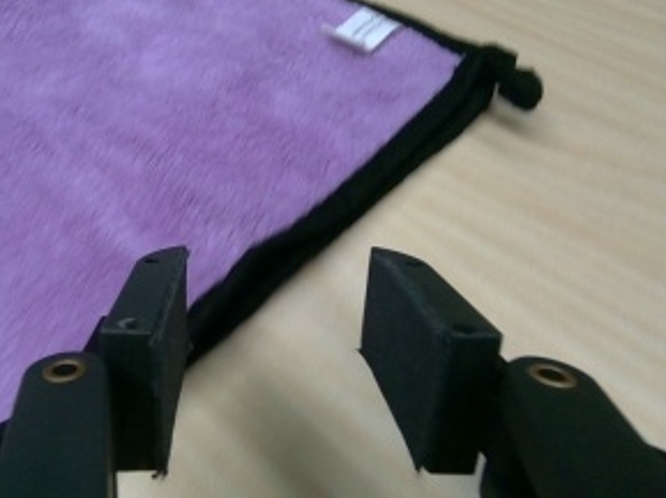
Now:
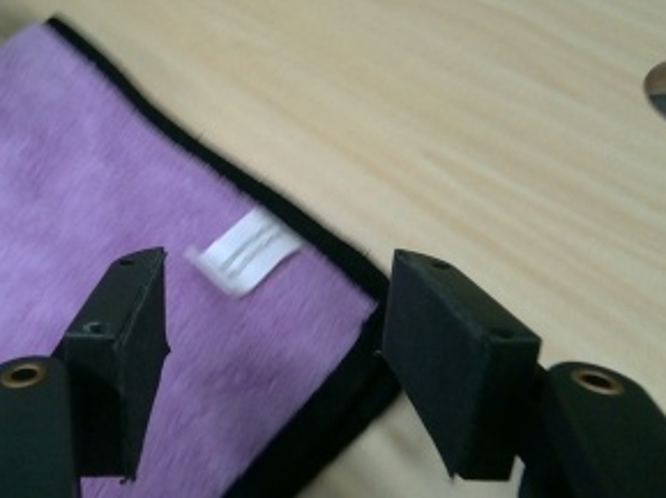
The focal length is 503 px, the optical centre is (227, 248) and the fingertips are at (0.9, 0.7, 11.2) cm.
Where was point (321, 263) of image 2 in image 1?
[419, 35]
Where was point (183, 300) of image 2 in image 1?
[321, 60]
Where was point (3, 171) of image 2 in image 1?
out of view
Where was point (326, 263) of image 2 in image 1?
[423, 35]
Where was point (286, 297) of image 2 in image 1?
[397, 55]
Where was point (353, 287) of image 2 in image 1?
[444, 48]
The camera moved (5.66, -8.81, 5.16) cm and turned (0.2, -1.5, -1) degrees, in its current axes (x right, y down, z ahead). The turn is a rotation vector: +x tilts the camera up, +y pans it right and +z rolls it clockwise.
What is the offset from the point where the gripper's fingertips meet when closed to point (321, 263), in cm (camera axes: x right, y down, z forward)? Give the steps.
In image 1: (419, 35)
Lens distortion: small
With the camera's turn undone = (419, 35) rotated by (-0.2, 1.5, 1) degrees = (438, 38)
Disparity in y = 38 - 263 = -225 px
Pixels from centre = 38 - 248 = -210 px
Depth = (focal length * move down - pixels from centre * move ahead) / disparity = (503 * (-8.81) - (-210) * 5.16) / (-225) = (-4431.43 - (-1083.6)) / (-225) = -3347.83 / (-225) = 14.9 cm
Right of the camera = (x - centre x) * depth / focal length = (321 - 227) * 14.9 / 503 = 2.8 cm
Down from the camera = (y - centre y) * depth / focal length = (263 - 248) * 14.9 / 503 = 0.4 cm
Offset = (right, down, depth) - fingertips = (2.8, 0.4, 14.9) - (0.9, 0.7, 11.2) = (1.9, -0.3, 3.7) cm
Between the fingers? no
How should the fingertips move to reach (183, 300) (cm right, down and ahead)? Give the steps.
In image 1: (321, 60)
Lens distortion: small
With the camera's turn undone = (321, 60) rotated by (-0.2, 1.5, 1) degrees = (338, 63)
Disparity in y = 63 - 300 = -237 px
Pixels from centre = 63 - 248 = -185 px
Depth = (focal length * move down - pixels from centre * move ahead) / disparity = (503 * (-8.81) - (-185) * 5.16) / (-237) = (-4431.43 - (-954.6)) / (-237) = -3476.83 / (-237) = 14.7 cm
Right of the camera = (x - centre x) * depth / focal length = (183 - 227) * 14.7 / 503 = -1.3 cm
Down from the camera = (y - centre y) * depth / focal length = (300 - 248) * 14.7 / 503 = 1.5 cm
Offset = (right, down, depth) - fingertips = (-1.3, 1.5, 14.7) - (0.9, 0.7, 11.2) = (-2.2, 0.8, 3.5) cm
Between the fingers? no
